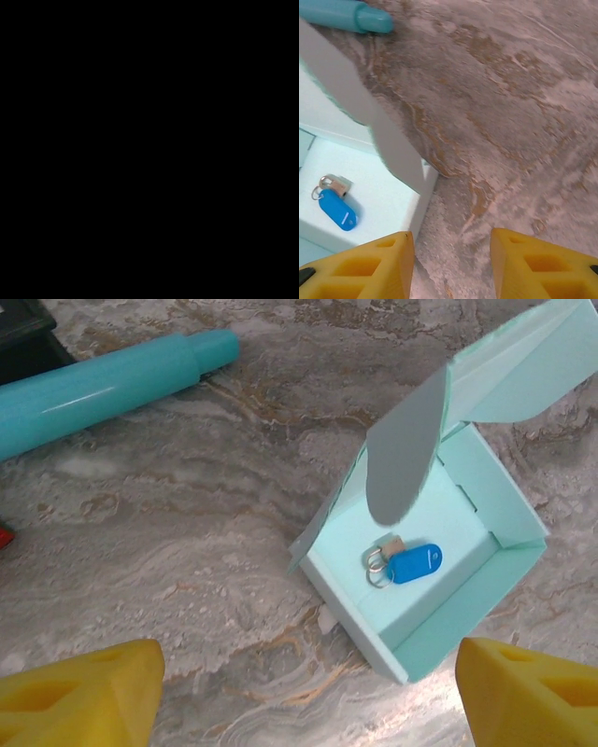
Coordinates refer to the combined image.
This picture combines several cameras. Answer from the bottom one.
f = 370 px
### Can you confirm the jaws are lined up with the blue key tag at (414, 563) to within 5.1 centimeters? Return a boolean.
false

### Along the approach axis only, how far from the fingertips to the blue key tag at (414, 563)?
15.3 centimeters

